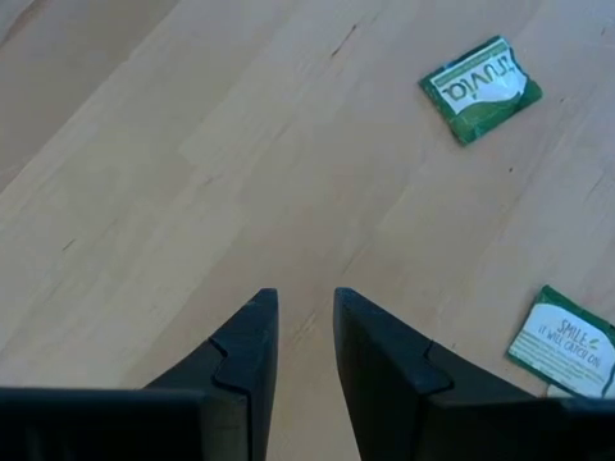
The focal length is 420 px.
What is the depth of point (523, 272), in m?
0.193
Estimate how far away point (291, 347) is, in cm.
18.0
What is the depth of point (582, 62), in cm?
21.0
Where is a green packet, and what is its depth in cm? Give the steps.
Pixel: (479, 88)
Edge pixels: (461, 58), (503, 121)
Size in the image = sqrt((503 - 461)^2 + (121 - 58)^2) = 76 px
True size ≈ 3.7 cm
Depth = focal length * true size / size in the image = 420 * 3.7 / 76 = 20.4 cm
